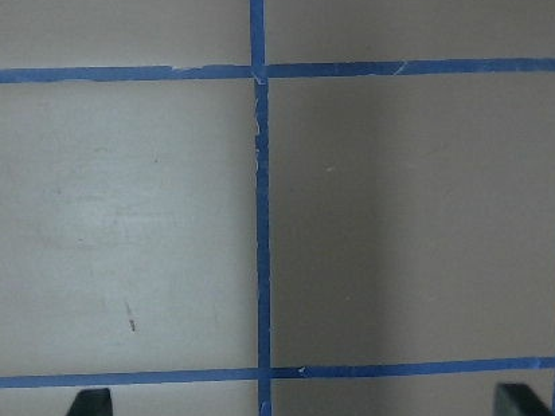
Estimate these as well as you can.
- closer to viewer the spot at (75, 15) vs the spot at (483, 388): the spot at (75, 15)
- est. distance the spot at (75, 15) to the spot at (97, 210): 14.3 cm
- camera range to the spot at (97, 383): 49.9 cm
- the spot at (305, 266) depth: 48.9 cm
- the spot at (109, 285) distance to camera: 48.0 cm
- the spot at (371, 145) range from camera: 47.0 cm
